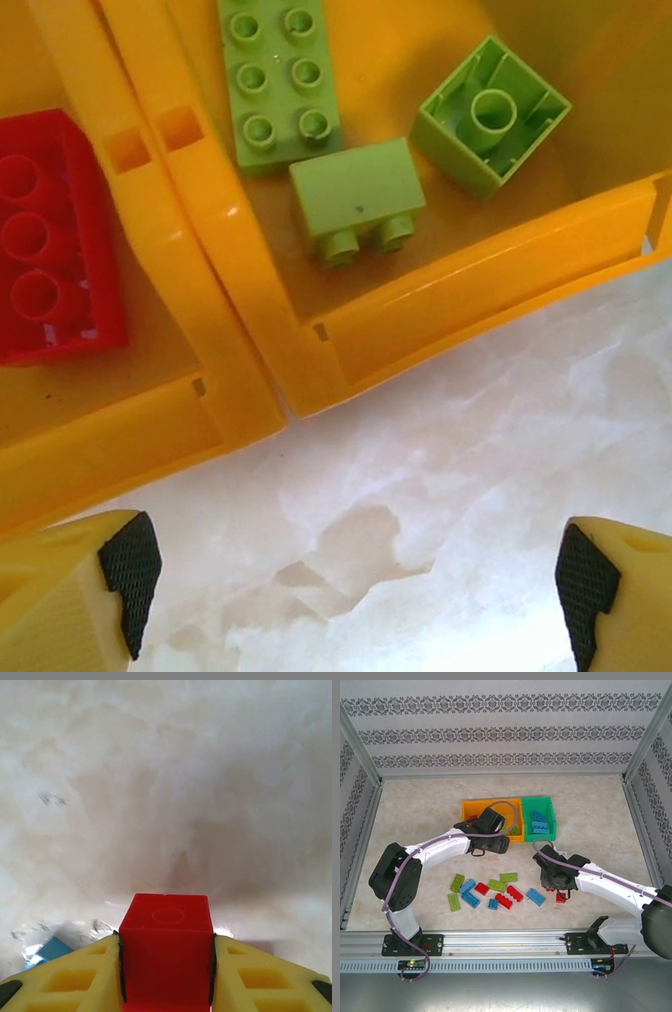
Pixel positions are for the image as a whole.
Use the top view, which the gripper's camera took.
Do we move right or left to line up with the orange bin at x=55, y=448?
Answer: Left
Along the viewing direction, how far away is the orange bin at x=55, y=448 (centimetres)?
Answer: 11.9 cm
